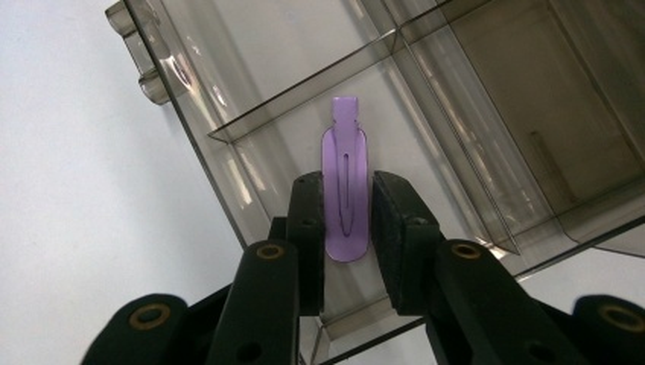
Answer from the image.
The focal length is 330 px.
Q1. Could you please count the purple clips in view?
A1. There is one purple clip.

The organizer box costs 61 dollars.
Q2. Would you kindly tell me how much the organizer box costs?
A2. The organizer box costs 61 dollars.

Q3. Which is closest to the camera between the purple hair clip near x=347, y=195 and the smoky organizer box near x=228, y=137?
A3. purple hair clip

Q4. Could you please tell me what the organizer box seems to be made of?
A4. It seems to be made of see-through, smoky-tinted plastic.

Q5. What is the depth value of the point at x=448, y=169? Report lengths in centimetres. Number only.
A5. 11.0

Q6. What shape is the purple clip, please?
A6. Long and narrow with rounded sides

